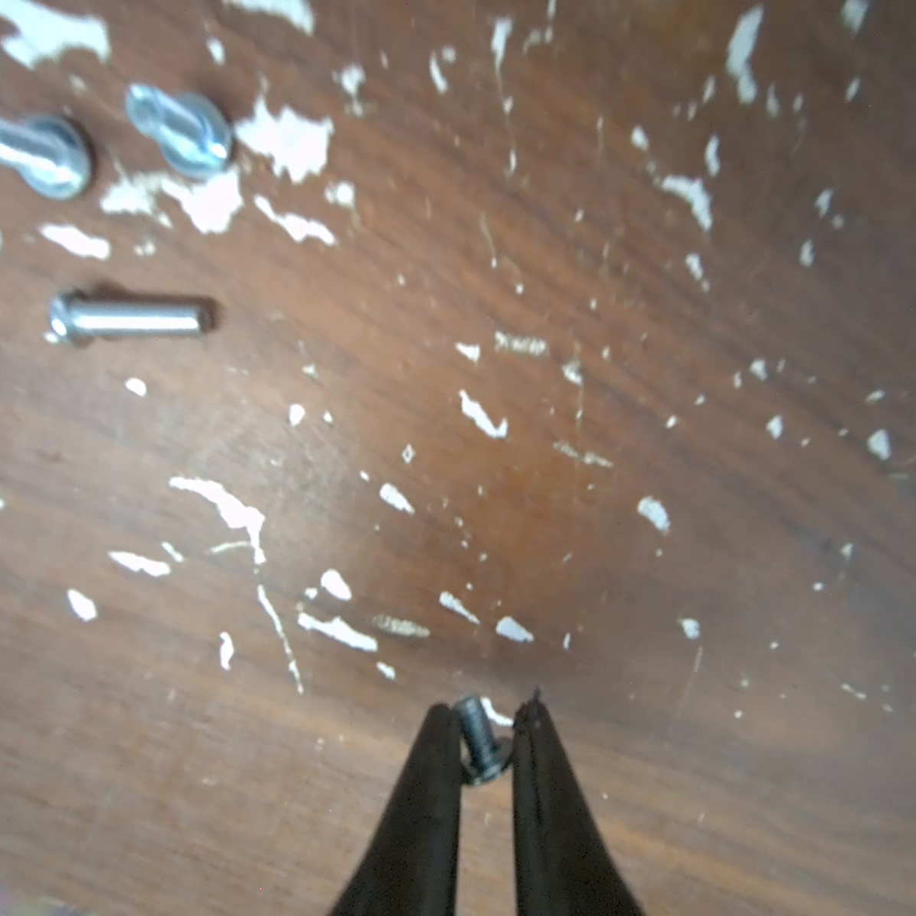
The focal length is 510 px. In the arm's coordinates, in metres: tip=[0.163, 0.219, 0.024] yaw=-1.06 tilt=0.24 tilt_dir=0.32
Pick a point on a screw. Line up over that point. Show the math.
Screw: pixel (179, 122)
Going straight down, the gripper lands at: (483, 734)
Offset right in the picture: about -0.049 m
Offset up in the picture: about 0.100 m
Picture right, in the arm's axes = (cos(yaw), sin(yaw)) = (cos(-1.06), sin(-1.06)) = (0.489, -0.872)
Picture up, in the arm's axes = (-sin(yaw), cos(yaw)) = (0.872, 0.489)
Move = offset right * picture right + offset up * picture up = -0.049 * (0.489, -0.872) + 0.100 * (0.872, 0.489) = (0.063, 0.092) m
Goal = tip + move = (0.163, 0.219) + (0.063, 0.092) = (0.226, 0.311) m
Distance to move = sqrt(0.063^2 + 0.092^2) = 0.112 m
Already lined up (within 0.02 m)? 0.112 >= 0.02, so no
